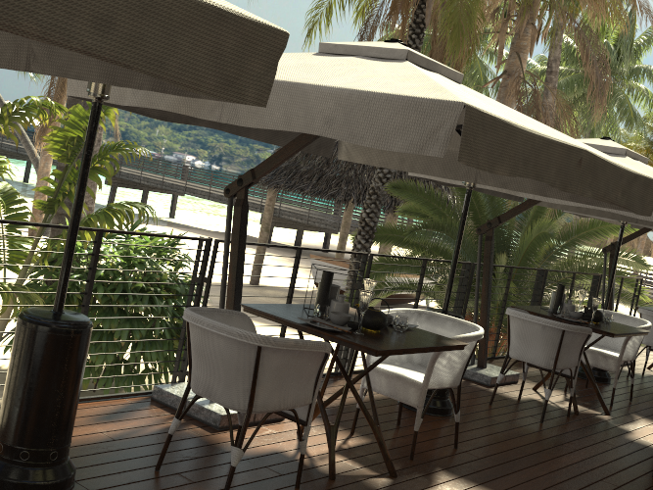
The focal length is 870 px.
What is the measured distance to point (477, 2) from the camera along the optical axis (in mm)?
11867

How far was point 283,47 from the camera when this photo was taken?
2.29 metres

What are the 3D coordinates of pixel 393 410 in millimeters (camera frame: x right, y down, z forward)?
(470, 1160, 6167)

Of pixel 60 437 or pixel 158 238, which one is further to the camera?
pixel 158 238

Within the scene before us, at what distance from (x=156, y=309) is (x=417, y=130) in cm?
806

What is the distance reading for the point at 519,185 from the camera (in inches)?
217

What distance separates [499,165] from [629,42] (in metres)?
18.7

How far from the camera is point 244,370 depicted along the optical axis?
3890mm

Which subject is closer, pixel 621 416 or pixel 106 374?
pixel 621 416

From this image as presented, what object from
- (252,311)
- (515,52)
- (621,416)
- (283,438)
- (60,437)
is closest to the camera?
(60,437)

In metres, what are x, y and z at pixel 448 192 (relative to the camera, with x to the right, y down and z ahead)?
(3.39, -1.46, 23.98)

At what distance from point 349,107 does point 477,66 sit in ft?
139

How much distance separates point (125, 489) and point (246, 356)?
0.78 m

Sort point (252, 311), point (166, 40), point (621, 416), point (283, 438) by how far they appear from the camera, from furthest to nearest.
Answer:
point (621, 416) > point (283, 438) > point (252, 311) > point (166, 40)

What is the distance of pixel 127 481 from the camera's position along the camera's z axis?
3956 millimetres

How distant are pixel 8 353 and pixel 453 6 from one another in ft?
27.0

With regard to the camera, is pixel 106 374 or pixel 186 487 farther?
pixel 106 374

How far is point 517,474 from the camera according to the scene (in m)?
5.22

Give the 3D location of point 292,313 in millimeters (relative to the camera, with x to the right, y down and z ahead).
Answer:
(-187, 371, 4771)

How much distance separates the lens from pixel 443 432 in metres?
5.84

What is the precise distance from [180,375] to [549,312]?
3.47 m

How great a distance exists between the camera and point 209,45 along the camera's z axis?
210cm

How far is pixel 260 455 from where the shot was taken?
15.3ft
